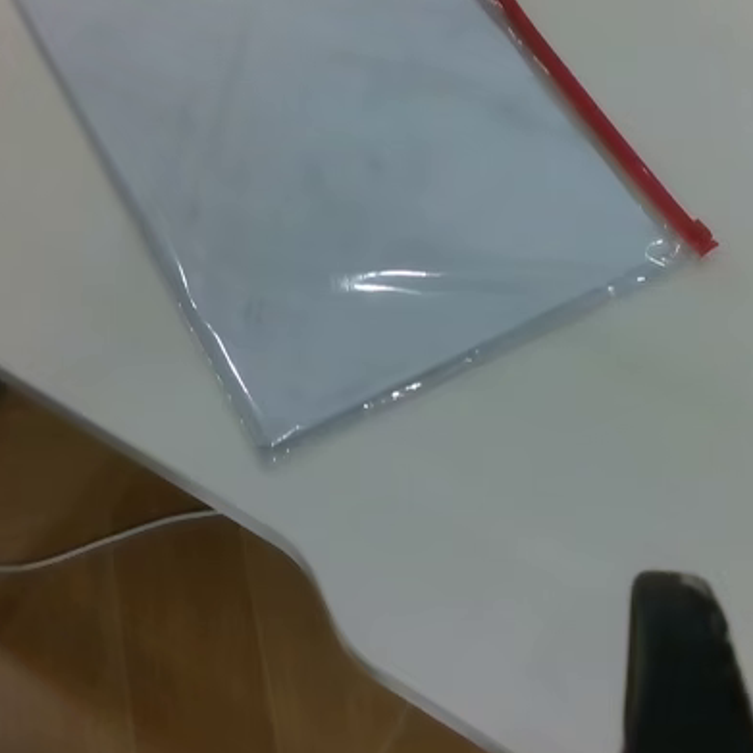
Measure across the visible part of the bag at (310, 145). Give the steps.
Real size ≈ 23.1 cm
Opposite edges: (145, 236), (532, 25)
Apparent size = √((532 − 145)² + (236 − 25)²) = 441 px
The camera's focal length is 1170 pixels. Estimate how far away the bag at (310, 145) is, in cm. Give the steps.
Depth = focal length × real size / apparent size = 1170 × 23.1 / 441 = 61.3 cm
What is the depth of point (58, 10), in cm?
62.1
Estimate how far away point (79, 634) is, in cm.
128.0
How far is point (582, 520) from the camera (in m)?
0.488
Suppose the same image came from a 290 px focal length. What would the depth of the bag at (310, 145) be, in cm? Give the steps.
Depth = focal length × real size / apparent size = 290 × 23.1 / 441 = 15.2 cm
